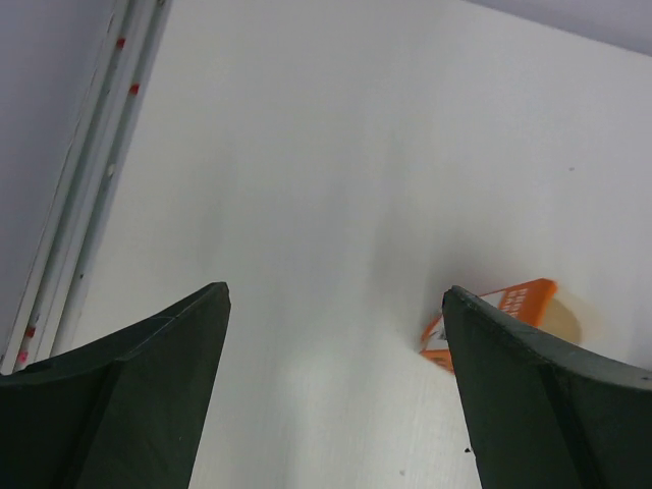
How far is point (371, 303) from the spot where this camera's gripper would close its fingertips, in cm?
21.9

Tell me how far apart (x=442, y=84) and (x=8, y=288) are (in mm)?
440

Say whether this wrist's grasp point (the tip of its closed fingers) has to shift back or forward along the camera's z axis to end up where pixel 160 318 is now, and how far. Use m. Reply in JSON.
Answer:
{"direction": "back", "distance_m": 0.042}

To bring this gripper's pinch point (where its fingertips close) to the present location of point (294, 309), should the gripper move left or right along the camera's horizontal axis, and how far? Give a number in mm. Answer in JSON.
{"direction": "left", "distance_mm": 33}

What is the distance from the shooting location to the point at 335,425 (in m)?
0.342

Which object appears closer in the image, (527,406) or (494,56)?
(527,406)

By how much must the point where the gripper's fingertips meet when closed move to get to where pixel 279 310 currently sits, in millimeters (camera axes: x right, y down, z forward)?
(-46, 38, 200)

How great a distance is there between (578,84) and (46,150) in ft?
1.762

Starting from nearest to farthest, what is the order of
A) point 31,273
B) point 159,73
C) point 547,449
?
point 547,449
point 31,273
point 159,73

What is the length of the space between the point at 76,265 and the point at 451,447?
14.32 inches

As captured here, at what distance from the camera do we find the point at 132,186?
1.137ft

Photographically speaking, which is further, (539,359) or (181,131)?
(181,131)

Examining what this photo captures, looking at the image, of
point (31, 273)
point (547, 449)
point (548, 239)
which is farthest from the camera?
point (548, 239)

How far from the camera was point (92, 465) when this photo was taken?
70 mm

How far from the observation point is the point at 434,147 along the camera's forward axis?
396 mm

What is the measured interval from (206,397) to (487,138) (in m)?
0.380

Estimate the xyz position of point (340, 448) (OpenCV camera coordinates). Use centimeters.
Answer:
(0.8, 17.5, 33.9)

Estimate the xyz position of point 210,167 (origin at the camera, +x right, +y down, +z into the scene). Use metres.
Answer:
(-0.109, -0.070, 0.359)

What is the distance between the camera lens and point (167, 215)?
1.139ft

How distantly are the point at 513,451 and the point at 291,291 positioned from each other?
0.275 m

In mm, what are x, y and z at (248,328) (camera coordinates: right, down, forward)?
(-72, 72, 343)

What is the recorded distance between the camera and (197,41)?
377mm

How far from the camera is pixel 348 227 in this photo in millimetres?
370

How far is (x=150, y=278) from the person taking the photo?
337 mm

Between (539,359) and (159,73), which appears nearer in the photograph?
(539,359)

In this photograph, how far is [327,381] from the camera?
13.63 inches

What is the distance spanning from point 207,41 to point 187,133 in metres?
0.096
